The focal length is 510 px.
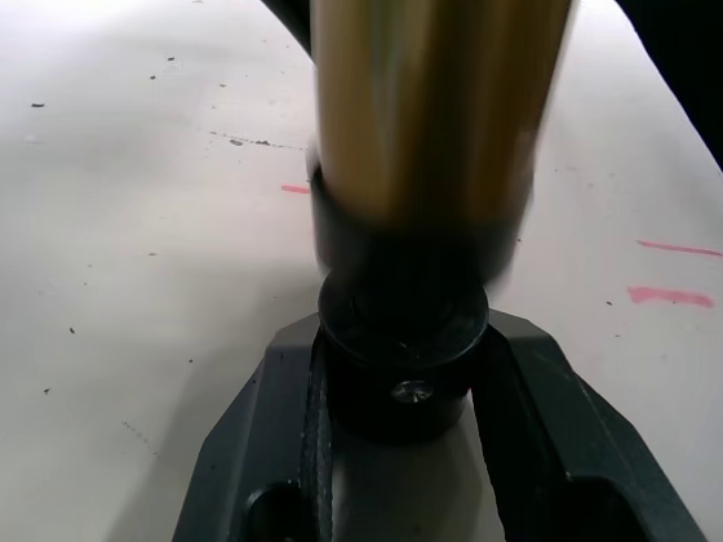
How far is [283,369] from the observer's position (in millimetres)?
71

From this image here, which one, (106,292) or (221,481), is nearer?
(221,481)

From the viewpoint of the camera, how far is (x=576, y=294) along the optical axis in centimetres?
12.8

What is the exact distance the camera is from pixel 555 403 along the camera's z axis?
6.6cm

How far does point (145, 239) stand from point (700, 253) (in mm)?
150

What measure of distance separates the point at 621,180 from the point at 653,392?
8.5cm

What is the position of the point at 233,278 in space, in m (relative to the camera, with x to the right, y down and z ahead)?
(-0.030, 0.002, 0.118)

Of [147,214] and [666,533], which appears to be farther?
[147,214]

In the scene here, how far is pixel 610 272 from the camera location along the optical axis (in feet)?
0.443

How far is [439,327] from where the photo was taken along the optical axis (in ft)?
0.254

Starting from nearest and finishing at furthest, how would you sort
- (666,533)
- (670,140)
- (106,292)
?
(666,533) < (106,292) < (670,140)

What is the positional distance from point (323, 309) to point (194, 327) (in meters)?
0.041

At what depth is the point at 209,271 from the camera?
119 mm

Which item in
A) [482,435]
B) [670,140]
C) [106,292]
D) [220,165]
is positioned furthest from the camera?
[670,140]

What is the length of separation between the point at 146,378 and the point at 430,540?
6.1 cm

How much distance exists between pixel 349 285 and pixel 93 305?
66 millimetres

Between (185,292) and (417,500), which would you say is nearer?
(417,500)

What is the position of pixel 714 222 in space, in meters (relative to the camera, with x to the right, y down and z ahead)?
(0.107, -0.015, 0.154)

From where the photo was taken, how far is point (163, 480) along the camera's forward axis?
8.6 centimetres

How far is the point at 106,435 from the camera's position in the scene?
9.0 centimetres

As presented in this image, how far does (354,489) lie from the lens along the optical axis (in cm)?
8.8

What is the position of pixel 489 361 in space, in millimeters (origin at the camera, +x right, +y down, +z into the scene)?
(20, 14, 81)
